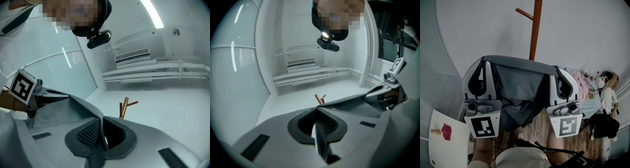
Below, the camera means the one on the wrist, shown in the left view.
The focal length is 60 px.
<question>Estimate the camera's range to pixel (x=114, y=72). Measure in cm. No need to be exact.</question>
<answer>140 cm.</answer>
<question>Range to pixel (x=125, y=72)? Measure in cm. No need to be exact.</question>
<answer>131 cm.</answer>
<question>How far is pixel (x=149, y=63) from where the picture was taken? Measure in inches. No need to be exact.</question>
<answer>38 in.</answer>
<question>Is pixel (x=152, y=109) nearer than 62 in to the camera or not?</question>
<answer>Yep.</answer>
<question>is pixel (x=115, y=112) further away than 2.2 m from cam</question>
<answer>Nope.</answer>
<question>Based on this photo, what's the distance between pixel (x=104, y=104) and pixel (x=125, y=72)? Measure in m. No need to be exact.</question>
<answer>0.85 m.</answer>
